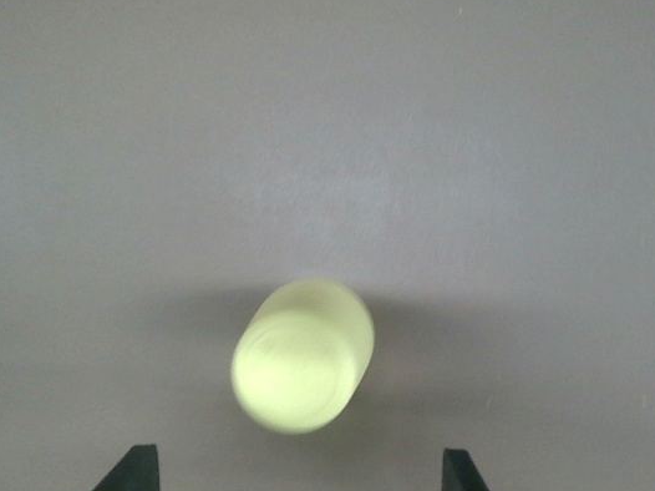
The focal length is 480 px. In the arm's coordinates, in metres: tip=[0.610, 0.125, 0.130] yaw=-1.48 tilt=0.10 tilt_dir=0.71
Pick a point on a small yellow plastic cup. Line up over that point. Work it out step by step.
Small yellow plastic cup: pixel (304, 354)
Where the gripper would land: (318, 412)
Gap right in the picture ≈ -0.007 m
Gap up in the picture ≈ 0.027 m
Picture right, in the arm's axes = (cos(yaw), sin(yaw)) = (cos(-1.48), sin(-1.48)) = (0.091, -0.996)
Picture up, in the arm's axes = (-sin(yaw), cos(yaw)) = (0.996, 0.091)
Move = gap right × picture right + gap up × picture up = -0.007 × (0.091, -0.996) + 0.027 × (0.996, 0.091) = (0.026, 0.009) m
New position = tip + move = (0.610, 0.125) + (0.026, 0.009) = (0.636, 0.134) m
Distance to move = √(0.026² + 0.009²) = 0.028 m
Lined up already (within 0.02 m)? 0.028 ≥ 0.02, so no
